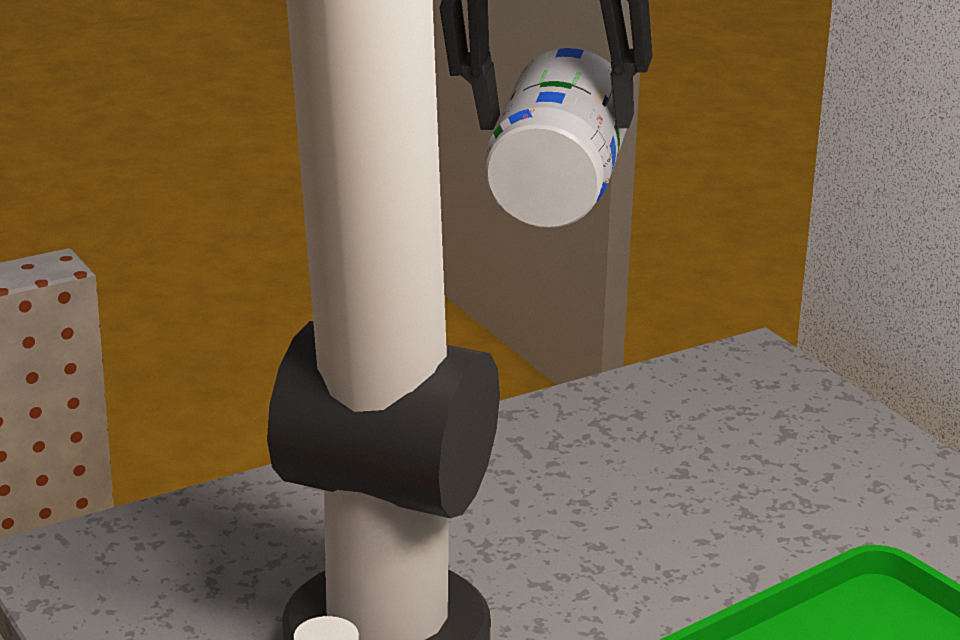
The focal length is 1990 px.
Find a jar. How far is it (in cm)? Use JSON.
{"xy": [555, 140], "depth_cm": 128.4}
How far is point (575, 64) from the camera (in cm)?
134.9
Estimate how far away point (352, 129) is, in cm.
99.0
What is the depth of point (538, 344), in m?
3.488
